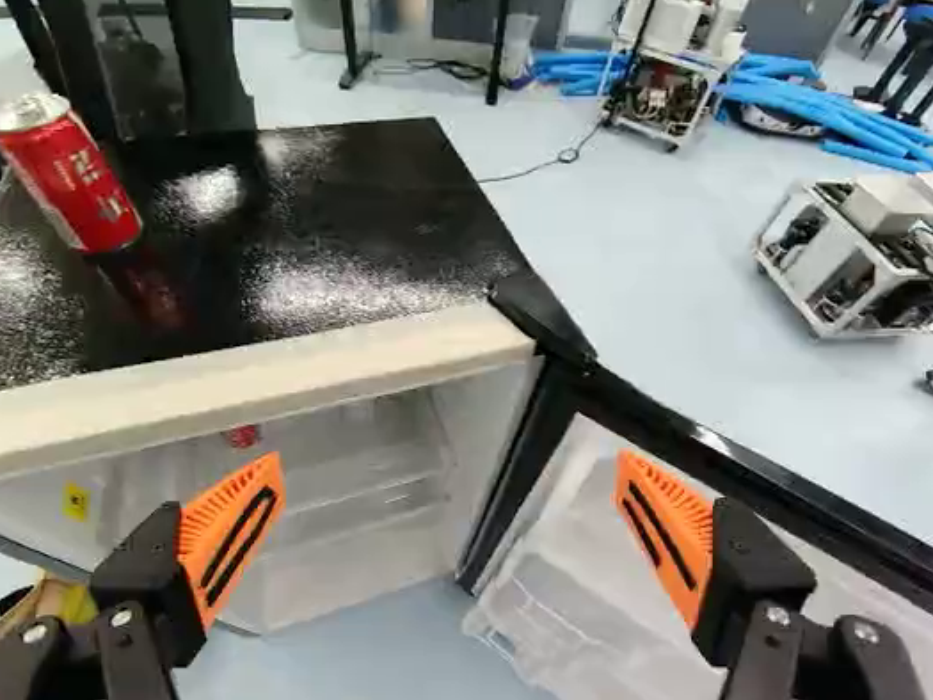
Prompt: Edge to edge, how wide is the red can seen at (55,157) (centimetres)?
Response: 5.6 cm

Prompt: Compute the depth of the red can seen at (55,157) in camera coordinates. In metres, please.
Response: 0.285 m

